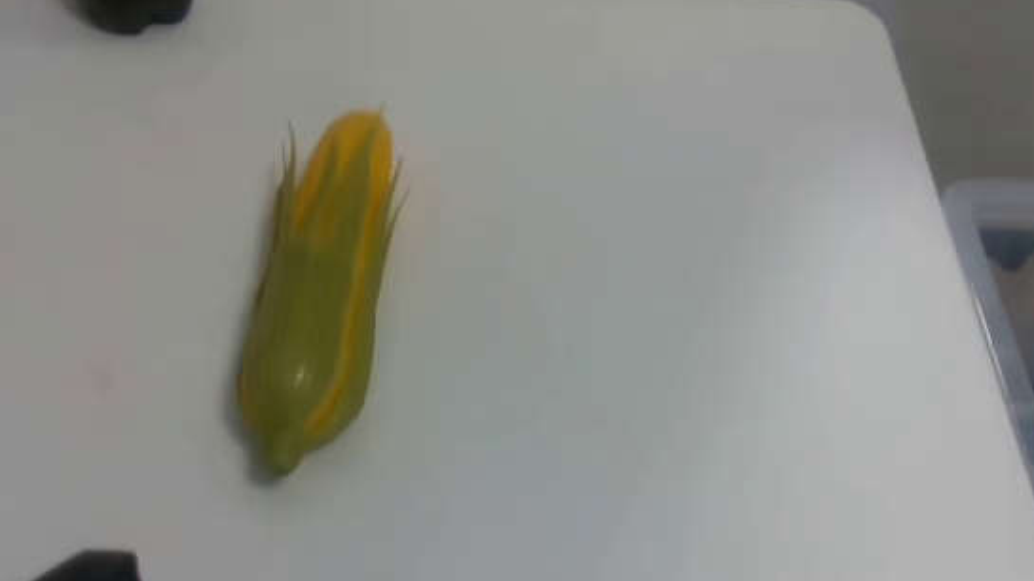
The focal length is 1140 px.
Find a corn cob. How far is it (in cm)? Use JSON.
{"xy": [319, 289], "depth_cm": 46.0}
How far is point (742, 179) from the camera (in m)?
0.592
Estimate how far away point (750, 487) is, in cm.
47.6
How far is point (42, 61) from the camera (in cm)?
58.7
